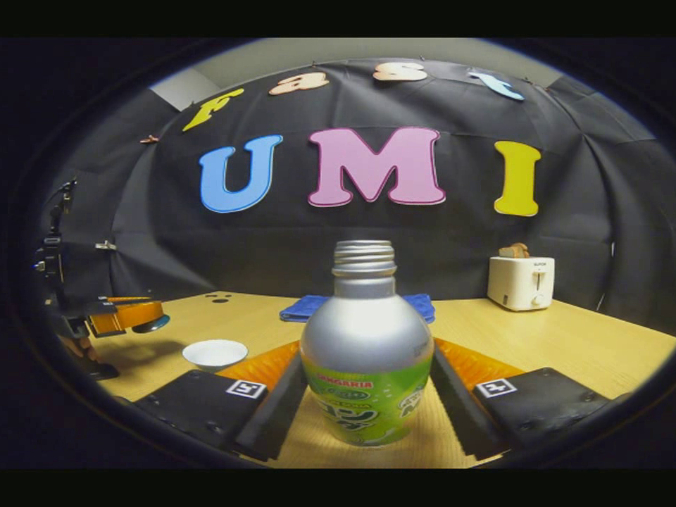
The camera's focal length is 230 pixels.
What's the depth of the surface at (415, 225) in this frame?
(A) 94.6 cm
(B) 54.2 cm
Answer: B
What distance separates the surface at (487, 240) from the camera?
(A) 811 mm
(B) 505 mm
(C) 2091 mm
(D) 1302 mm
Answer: B
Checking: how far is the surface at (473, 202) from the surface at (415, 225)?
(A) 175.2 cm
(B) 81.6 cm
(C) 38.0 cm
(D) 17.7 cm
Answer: D
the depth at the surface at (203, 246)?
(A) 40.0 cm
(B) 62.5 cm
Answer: B
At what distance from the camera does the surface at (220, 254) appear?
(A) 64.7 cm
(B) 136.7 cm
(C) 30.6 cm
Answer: A
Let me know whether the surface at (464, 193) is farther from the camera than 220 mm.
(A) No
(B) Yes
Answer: B
